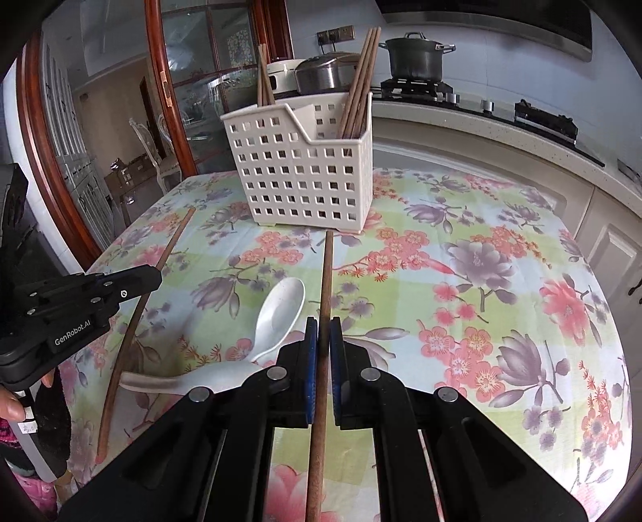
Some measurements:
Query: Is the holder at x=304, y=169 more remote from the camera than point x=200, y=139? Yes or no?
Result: no
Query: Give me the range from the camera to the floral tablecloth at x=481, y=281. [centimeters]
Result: 20.2 cm
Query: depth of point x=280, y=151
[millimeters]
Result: 228 mm
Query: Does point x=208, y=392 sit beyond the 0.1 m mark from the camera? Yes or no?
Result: no
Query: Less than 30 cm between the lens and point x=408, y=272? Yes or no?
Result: yes
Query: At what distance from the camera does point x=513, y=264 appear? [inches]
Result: 8.3 in
